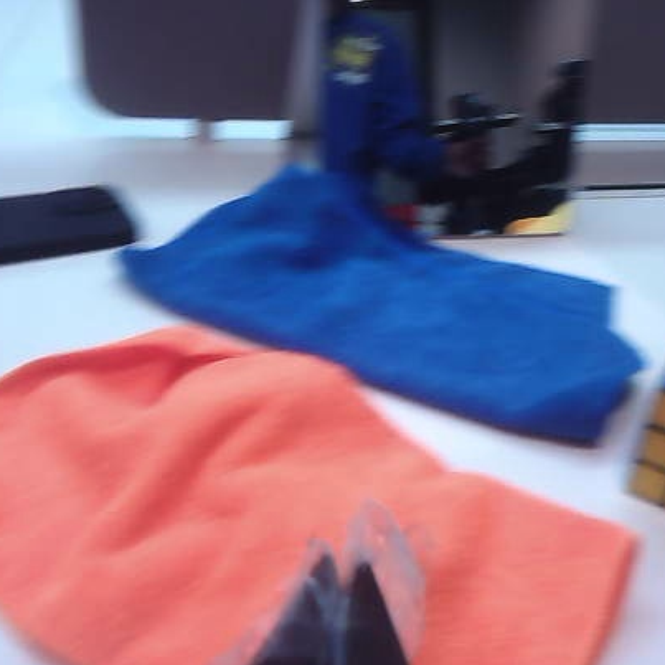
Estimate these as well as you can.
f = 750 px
The side-to-side move that centers the gripper on the orange cloth at (132,492) is 9.9 cm to the left.
The approach depth from the fingertips to the orange cloth at (132,492) is about 14.8 cm.
